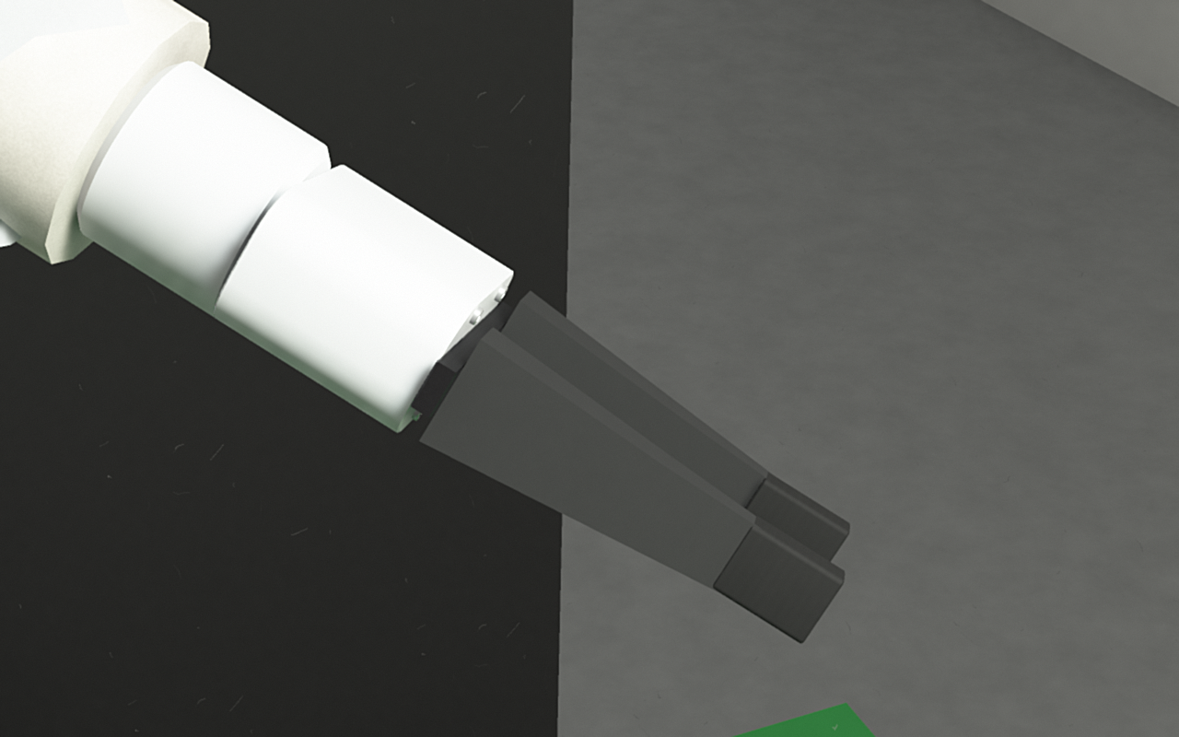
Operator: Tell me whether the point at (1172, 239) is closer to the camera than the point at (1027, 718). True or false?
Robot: false
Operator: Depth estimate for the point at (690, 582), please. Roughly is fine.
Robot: 229 cm
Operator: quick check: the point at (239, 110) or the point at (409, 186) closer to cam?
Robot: the point at (239, 110)
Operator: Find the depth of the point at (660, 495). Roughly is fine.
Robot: 55 cm
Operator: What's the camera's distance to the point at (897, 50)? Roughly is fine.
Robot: 351 cm
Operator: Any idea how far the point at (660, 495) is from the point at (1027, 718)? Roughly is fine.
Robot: 165 cm
